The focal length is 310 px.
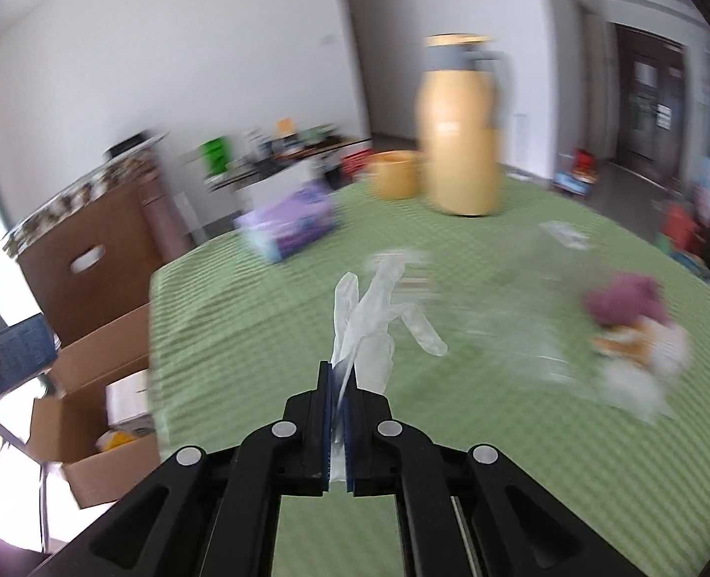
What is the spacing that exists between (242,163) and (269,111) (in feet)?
1.648

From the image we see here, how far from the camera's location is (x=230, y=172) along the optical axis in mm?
1966

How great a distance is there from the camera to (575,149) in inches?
90.16

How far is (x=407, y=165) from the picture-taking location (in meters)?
0.541

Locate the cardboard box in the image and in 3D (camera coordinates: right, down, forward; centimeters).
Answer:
(91, 359), at (-48.3, 13.2, 39.7)

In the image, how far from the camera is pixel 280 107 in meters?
2.120

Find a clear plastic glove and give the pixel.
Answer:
(374,320)

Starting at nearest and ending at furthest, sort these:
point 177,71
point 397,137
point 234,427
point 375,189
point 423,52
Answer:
point 234,427, point 375,189, point 177,71, point 423,52, point 397,137

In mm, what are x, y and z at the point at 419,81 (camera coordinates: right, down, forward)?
(779, -2367, 2880)

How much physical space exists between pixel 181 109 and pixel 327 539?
250.2 cm

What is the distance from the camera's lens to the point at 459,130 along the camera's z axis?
40.7 centimetres

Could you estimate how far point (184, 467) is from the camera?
2.29 inches

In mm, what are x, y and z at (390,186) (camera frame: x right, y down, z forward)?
(68, -195, 562)

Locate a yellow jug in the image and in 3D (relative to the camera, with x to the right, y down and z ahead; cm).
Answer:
(461, 131), at (16.6, -24.0, 40.6)

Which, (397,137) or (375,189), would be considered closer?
(375,189)

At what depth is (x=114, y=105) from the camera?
138.6 centimetres

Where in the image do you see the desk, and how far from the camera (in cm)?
[290,310], 36.7 cm

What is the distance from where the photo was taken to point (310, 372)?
0.961 feet

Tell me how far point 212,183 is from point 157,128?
0.698 m

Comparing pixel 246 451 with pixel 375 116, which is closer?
pixel 246 451

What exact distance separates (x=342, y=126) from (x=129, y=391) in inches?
106.57
